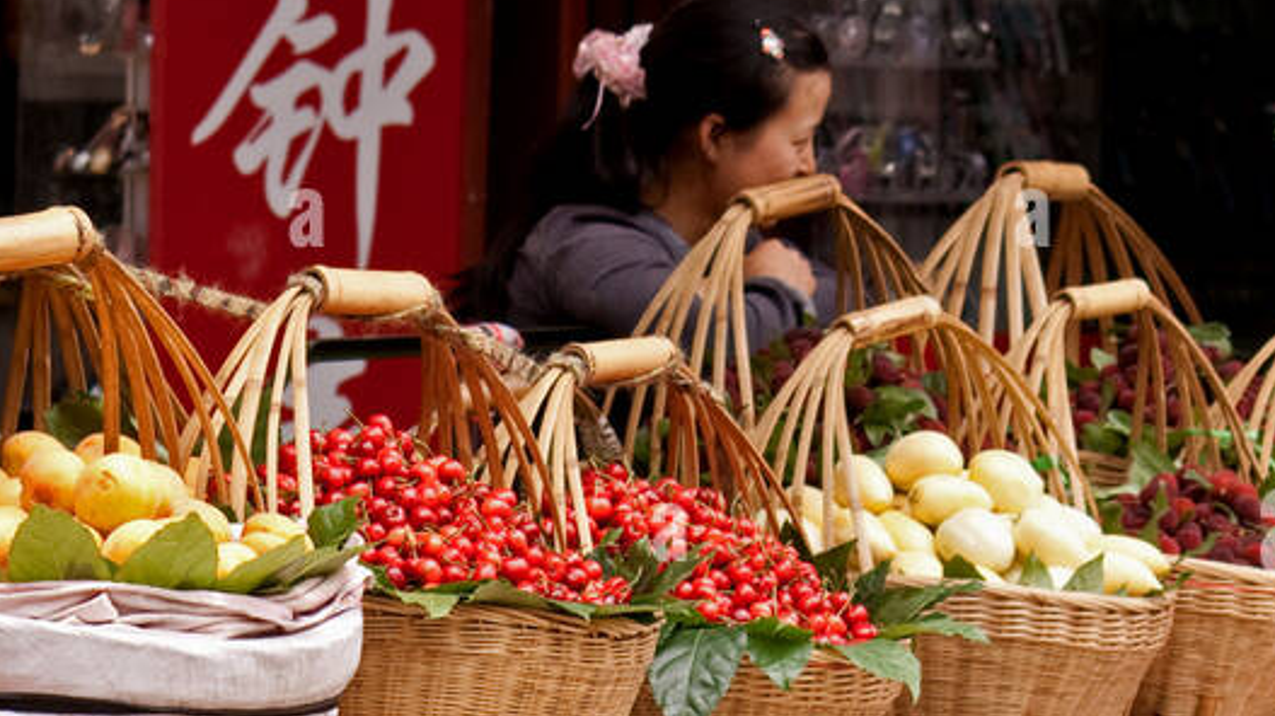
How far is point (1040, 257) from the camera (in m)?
5.754
